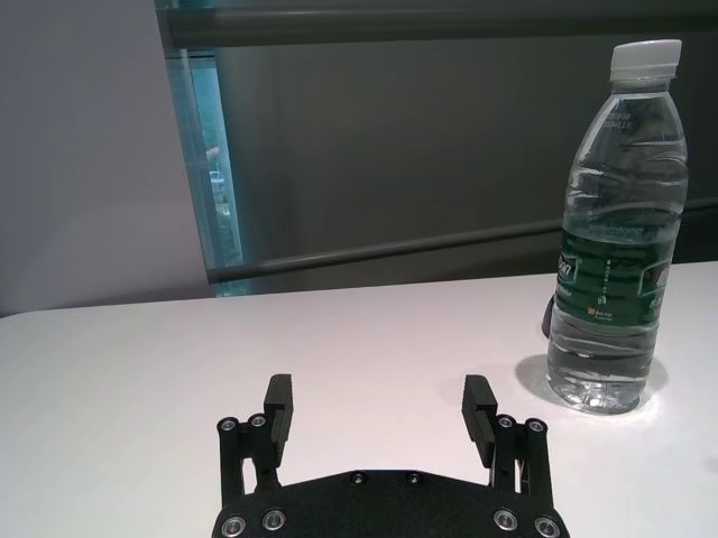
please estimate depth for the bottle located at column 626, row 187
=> around 23.4 cm
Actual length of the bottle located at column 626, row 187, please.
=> around 21.8 cm
